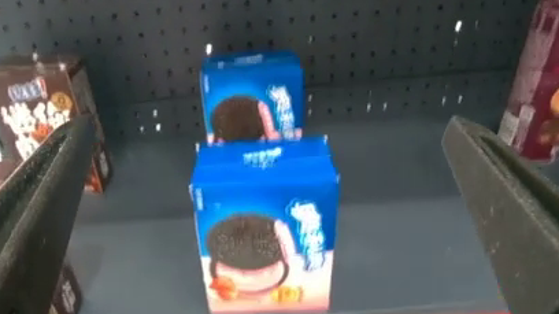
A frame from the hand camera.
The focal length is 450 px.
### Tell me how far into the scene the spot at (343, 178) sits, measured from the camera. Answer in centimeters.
approx. 50.9 cm

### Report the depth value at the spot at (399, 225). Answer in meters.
approx. 0.448 m

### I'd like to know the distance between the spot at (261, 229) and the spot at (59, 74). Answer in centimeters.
approx. 26.3 cm

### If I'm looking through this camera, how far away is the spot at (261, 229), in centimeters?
approx. 30.3 cm

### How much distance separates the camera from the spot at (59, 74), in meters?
approx. 0.414 m

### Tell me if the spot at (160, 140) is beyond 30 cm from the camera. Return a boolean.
true

